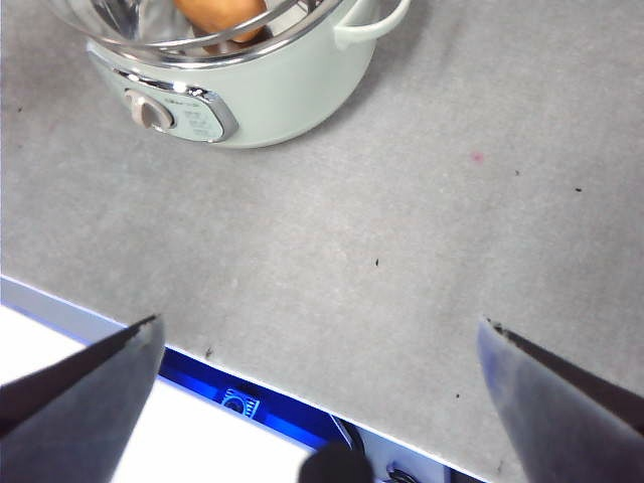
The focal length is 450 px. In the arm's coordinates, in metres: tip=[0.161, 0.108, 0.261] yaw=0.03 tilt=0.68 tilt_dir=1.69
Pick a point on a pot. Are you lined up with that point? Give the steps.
Pot: at (273, 85)
Where the gripper would land if lowered vertically: (346, 364)
Gap right in the image ≈ -0.052 m
Gap up in the image ≈ 0.191 m
Image right, in the arm's axes = (cos(yaw), sin(yaw)) = (cos(0.03), sin(0.03)) = (1.000, 0.030)
Image up, in the arm's axes = (-sin(yaw), cos(yaw)) = (-0.030, 1.000)
Move = gap right × image right + gap up × image up = -0.052 × (1.000, 0.030) + 0.191 × (-0.030, 1.000) = (-0.058, 0.189) m
Target = tip + move = (0.161, 0.108) + (-0.058, 0.189) = (0.103, 0.297) m
Length of the move = √((-0.058)² + 0.189²) = 0.198 m
Lined up (within 0.02 m)? 0.198 ≥ 0.02, so no
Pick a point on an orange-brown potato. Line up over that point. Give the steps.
Orange-brown potato: at (219, 15)
Where the gripper would land if lowered vertically: (346, 364)
Gap right in the image ≈ -0.099 m
Gap up in the image ≈ 0.259 m
Image right, in the arm's axes = (cos(yaw), sin(yaw)) = (cos(0.03), sin(0.03)) = (1.000, 0.030)
Image up, in the arm's axes = (-sin(yaw), cos(yaw)) = (-0.030, 1.000)
Move = gap right × image right + gap up × image up = -0.099 × (1.000, 0.030) + 0.259 × (-0.030, 1.000) = (-0.107, 0.256) m
Target = tip + move = (0.161, 0.108) + (-0.107, 0.256) = (0.054, 0.364) m
Length of the move = √((-0.107)² + 0.256²) = 0.277 m
Already lined up (within 0.02 m)? 0.277 ≥ 0.02, so no
